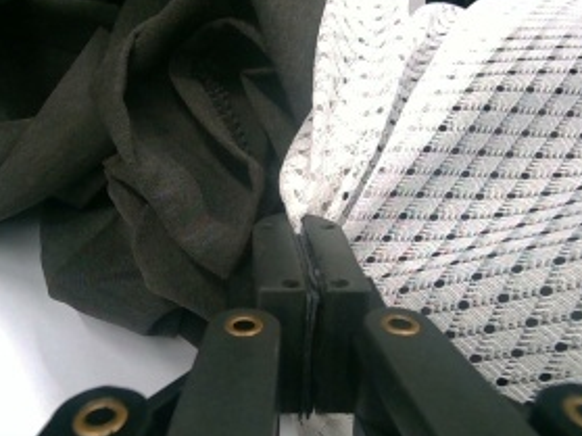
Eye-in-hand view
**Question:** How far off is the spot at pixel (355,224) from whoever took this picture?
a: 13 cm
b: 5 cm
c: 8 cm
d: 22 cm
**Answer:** a

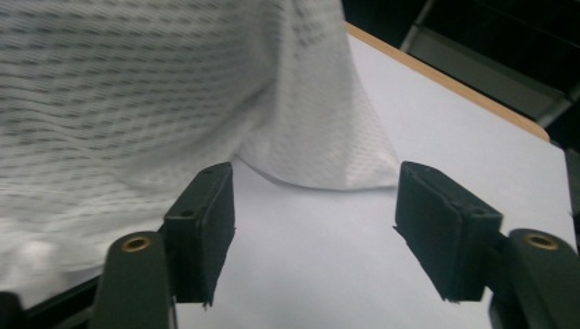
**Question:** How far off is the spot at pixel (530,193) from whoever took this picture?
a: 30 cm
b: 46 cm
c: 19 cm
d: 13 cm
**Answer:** a

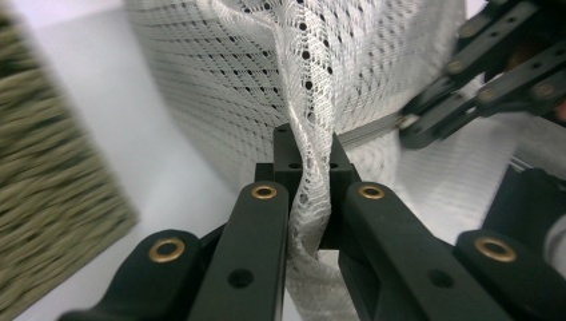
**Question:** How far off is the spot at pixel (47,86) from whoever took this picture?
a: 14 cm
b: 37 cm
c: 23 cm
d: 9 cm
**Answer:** d

